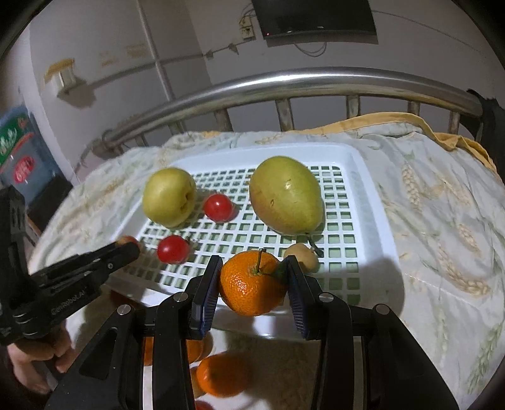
### If I want to set a napkin beside the small tan fruit at (307,259) on the side facing the tomato at (218,207), which side of the small tan fruit at (307,259) is that in the image, left or right?
left

### If we want the small tan fruit at (307,259) and the tomato at (218,207) less likely to touch, which way should the tomato at (218,207) be nudged sideways in the picture, left or right?
left

### After a top-bottom mirror of this image, would the rounder yellow pear at (169,197) sit in the left or right half?
left

### Once the picture is rotated 180 degrees, which would have the smaller top-origin y pixel value, the small tan fruit at (307,259) or the rounder yellow pear at (169,197)?
the small tan fruit

### In a camera coordinate system whose z axis points into the scene, would the small tan fruit at (307,259) sit at a higher z than the tomato at (218,207)?
no

### If the camera can't move and both are equally far away, which of the rounder yellow pear at (169,197) or the tomato at (218,207) would need a more telephoto setting to fill the picture?
the tomato

